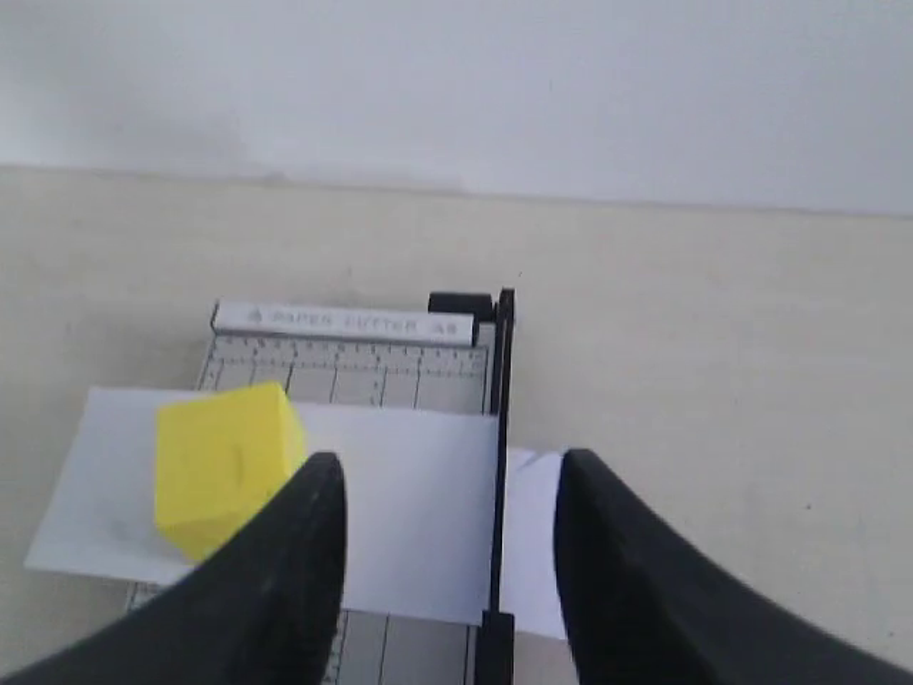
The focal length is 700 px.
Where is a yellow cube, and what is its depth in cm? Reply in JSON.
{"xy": [230, 448], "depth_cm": 33.1}
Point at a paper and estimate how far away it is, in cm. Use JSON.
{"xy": [528, 571], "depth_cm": 35.8}
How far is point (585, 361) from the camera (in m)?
0.455
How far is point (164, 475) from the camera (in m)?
0.326
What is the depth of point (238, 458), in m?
0.328
